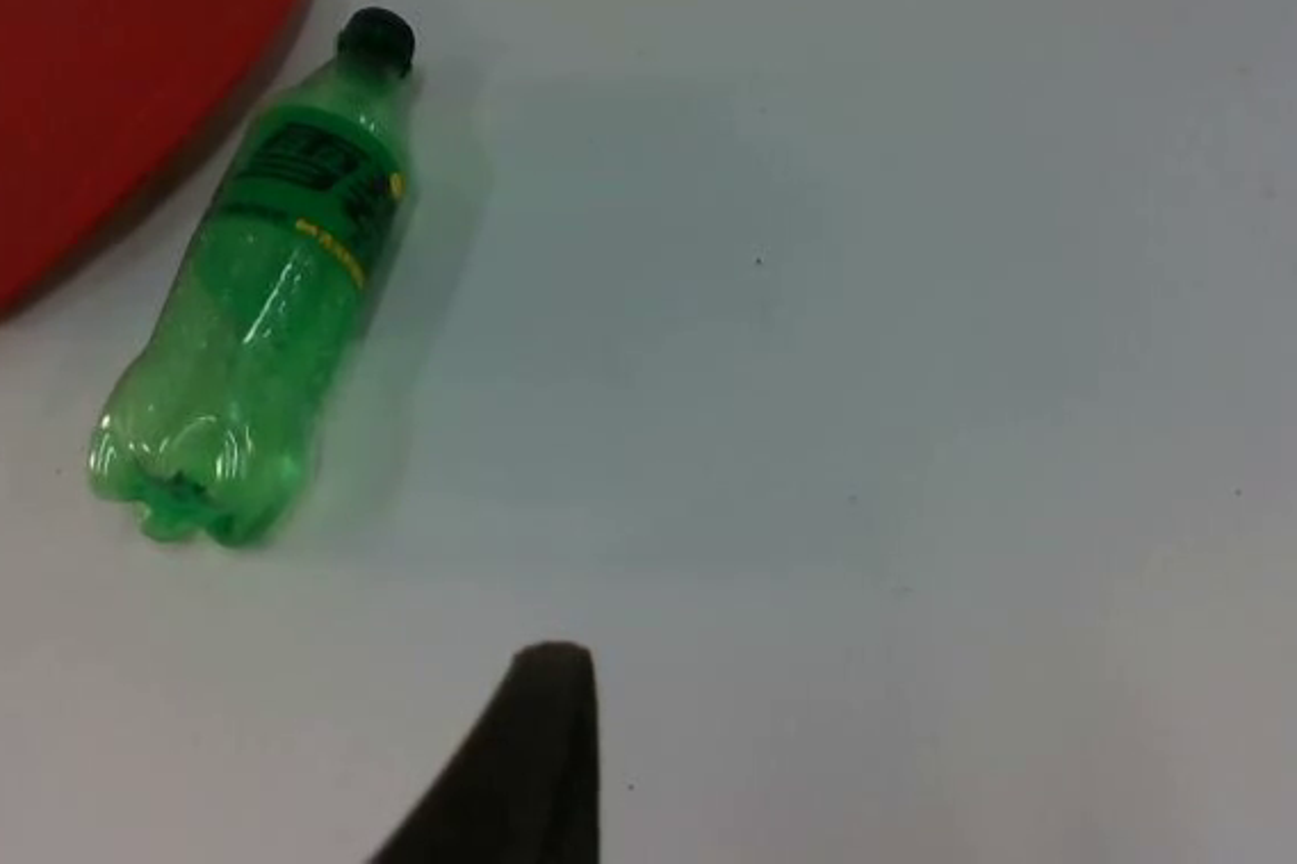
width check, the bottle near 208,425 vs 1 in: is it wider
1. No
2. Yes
2
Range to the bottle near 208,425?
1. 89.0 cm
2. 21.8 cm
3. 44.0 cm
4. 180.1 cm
3
